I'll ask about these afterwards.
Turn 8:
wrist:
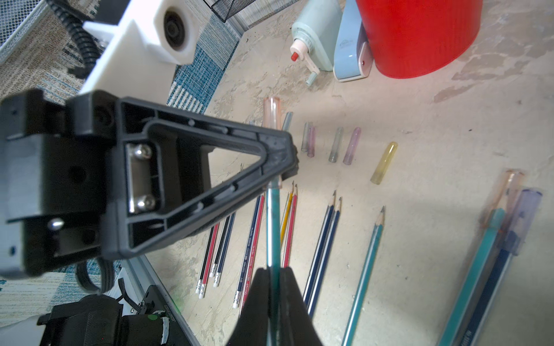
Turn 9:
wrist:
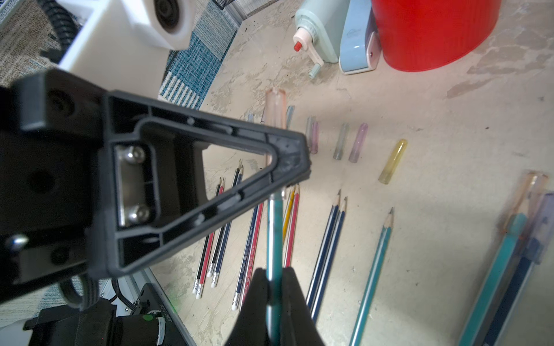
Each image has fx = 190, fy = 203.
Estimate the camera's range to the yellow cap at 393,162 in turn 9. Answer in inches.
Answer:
8.1
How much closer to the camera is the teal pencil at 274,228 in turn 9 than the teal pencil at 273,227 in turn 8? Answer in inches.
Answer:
0.9
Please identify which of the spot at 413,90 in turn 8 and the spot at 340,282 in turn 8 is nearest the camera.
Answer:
spot at 340,282 in turn 8
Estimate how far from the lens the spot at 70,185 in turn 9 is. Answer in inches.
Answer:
2.9
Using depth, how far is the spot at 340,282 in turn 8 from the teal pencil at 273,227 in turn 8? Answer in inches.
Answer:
5.6
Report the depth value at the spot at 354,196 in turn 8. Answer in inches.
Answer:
9.0
